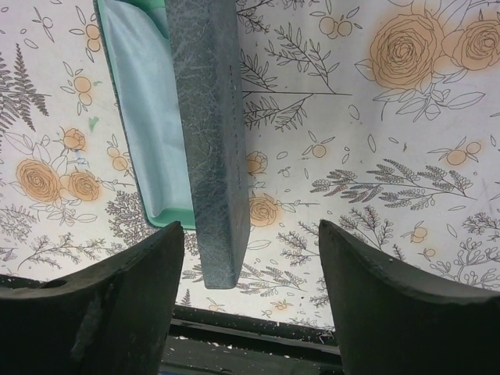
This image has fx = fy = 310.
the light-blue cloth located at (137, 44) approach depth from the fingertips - 0.102 metres
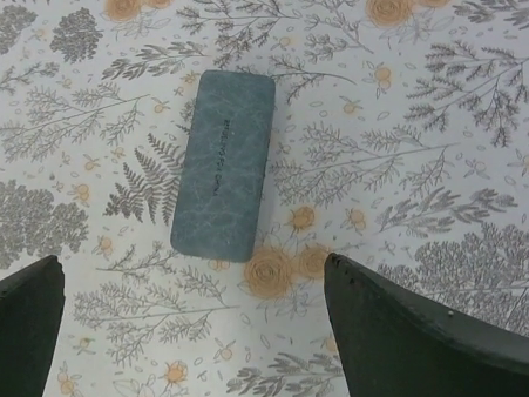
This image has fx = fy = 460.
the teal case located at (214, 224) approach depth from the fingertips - 0.152 metres
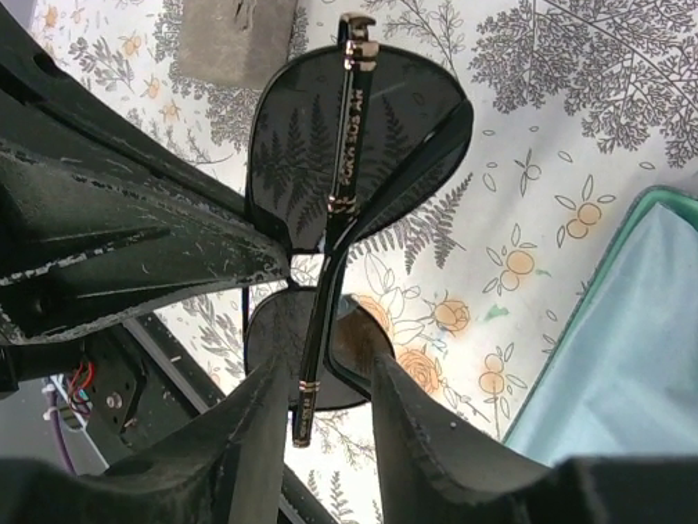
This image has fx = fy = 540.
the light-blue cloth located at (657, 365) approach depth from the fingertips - 0.033 metres
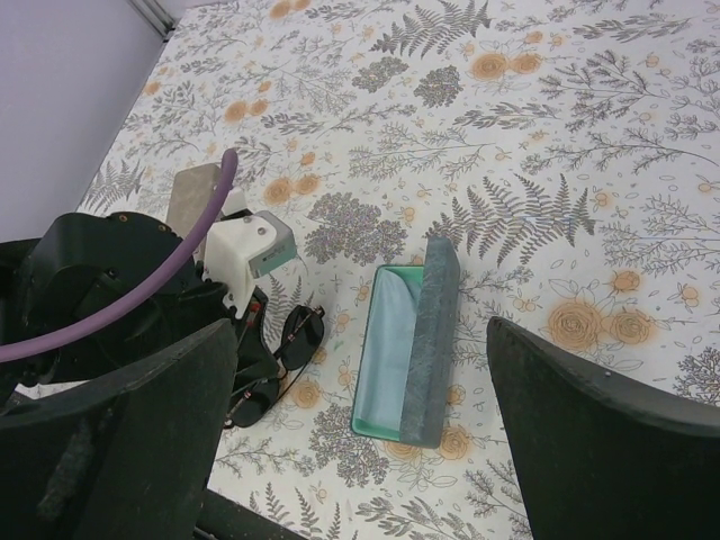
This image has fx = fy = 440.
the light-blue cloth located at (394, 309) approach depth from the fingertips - 0.160 metres
